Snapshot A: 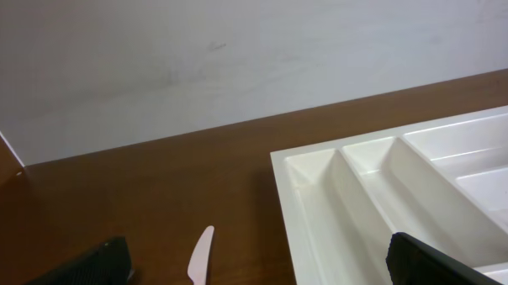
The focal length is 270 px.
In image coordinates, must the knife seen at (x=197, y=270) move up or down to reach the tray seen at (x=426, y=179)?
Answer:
up
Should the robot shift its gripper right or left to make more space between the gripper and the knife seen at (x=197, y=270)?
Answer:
right
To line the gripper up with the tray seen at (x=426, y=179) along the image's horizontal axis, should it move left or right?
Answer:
right
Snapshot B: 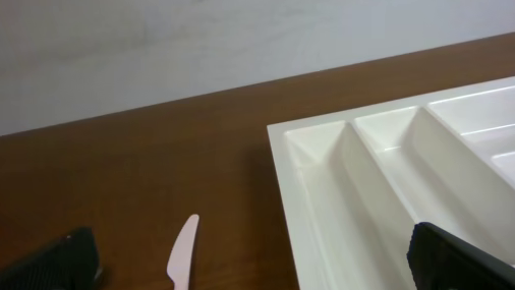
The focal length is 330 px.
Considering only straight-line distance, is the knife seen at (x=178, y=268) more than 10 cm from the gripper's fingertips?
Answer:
yes
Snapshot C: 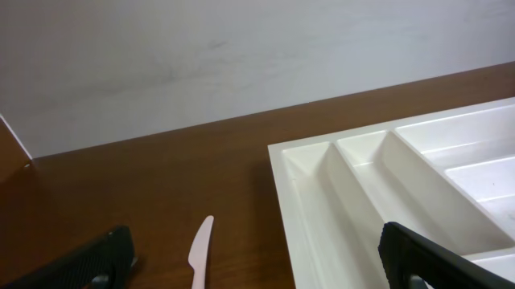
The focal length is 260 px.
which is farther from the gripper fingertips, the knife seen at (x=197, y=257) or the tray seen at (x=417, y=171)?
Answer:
the tray
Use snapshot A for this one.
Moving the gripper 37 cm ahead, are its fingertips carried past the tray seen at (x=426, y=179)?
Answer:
yes
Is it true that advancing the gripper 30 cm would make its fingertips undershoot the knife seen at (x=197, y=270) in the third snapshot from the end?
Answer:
no
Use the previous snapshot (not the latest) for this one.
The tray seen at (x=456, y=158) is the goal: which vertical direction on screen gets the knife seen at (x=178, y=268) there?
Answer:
up
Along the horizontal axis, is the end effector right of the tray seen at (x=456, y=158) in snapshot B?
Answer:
no
